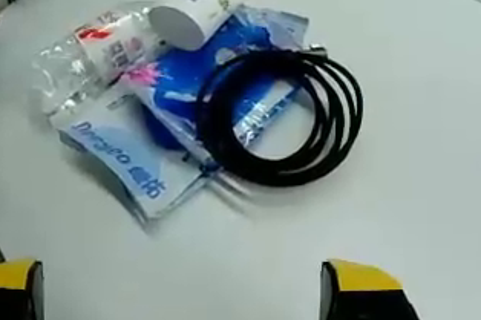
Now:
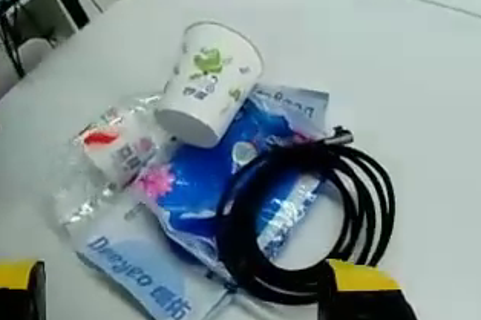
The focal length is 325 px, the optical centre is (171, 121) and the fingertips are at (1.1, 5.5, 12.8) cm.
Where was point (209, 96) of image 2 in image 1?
out of view
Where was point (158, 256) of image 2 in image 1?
[137, 142]
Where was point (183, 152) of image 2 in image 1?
[170, 54]
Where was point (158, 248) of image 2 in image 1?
[137, 136]
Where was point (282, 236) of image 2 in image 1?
[256, 130]
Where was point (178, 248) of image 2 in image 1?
[158, 131]
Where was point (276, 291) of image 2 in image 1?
[250, 175]
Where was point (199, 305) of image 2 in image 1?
[174, 185]
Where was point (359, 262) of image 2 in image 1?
[328, 159]
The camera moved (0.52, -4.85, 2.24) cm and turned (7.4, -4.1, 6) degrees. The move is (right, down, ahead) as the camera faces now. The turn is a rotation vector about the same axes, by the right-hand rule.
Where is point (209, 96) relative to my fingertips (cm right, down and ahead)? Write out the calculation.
In image 1: out of view, so can't triangulate
Estimated depth ≈ 22.3 cm
Right of the camera = (x - centre x) * depth / focal length = (209 - 171) * 22.3 / 325 = 2.6 cm
Down from the camera = (y - centre y) * depth / focal length = (96 - 121) * 22.3 / 325 = -1.7 cm
From the fingertips = (right, down, depth) - fingertips = (2.6, -1.7, 22.3) - (1.1, 5.5, 12.8) = (1.5, -7.2, 9.5) cm
Between the fingers? no
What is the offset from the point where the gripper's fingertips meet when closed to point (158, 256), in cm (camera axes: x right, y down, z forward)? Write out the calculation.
In image 1: (137, 142)
Lens distortion: too large to triangulate
Estimated depth ≈ 21.7 cm
Right of the camera ≈ -0.9 cm
Down from the camera ≈ 9.6 cm
From the fingertips = (right, down, depth) - fingertips = (-0.9, 9.6, 21.7) - (1.1, 5.5, 12.8) = (-2.0, 4.1, 8.9) cm
Between the fingers? no
